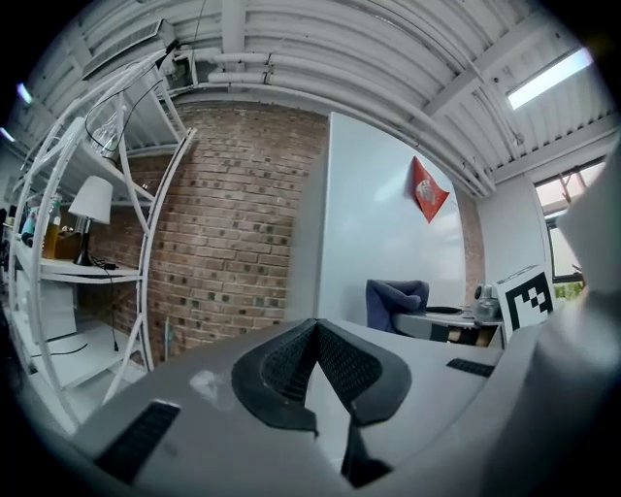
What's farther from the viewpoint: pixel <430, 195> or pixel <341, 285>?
Pixel <430, 195>
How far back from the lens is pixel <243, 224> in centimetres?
78.3 cm
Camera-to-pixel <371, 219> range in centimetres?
25.1 cm
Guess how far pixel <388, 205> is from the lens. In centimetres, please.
26.8 cm
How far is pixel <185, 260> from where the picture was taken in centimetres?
66.9 cm
